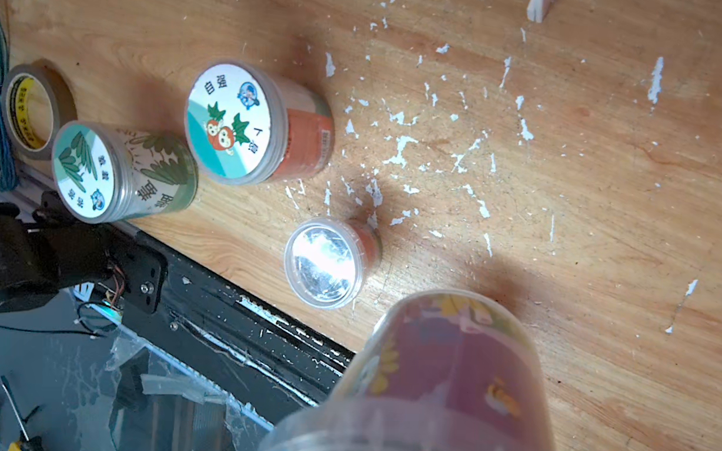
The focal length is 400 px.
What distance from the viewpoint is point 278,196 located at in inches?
15.93

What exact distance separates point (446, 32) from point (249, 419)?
425mm

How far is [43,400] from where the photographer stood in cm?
62.7

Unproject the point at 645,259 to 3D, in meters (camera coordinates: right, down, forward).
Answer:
(0.213, 0.023, 0.270)

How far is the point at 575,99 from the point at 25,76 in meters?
0.592

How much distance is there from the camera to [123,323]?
525 mm

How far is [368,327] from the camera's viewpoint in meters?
0.379

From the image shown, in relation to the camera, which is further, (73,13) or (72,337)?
(72,337)

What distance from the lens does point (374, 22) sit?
34.2 cm

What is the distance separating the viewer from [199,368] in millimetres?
481

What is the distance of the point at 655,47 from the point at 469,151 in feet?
0.461

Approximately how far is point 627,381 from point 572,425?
57 mm

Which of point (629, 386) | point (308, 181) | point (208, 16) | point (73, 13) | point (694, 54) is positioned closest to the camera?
point (694, 54)

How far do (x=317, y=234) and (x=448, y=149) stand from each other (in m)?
0.126

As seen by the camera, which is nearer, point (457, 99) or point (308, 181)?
point (457, 99)

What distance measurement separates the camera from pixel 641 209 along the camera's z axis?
269 millimetres

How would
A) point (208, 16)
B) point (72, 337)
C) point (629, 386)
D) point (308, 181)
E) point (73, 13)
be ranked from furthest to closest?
point (72, 337) → point (73, 13) → point (208, 16) → point (308, 181) → point (629, 386)

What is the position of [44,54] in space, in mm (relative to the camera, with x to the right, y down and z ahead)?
(-360, -181, 518)

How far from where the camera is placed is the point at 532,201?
0.301 m

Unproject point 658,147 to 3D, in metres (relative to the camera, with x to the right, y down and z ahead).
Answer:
(0.212, -0.051, 0.261)

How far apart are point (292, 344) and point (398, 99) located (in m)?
0.255

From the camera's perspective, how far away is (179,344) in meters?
0.490

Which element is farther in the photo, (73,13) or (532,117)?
(73,13)
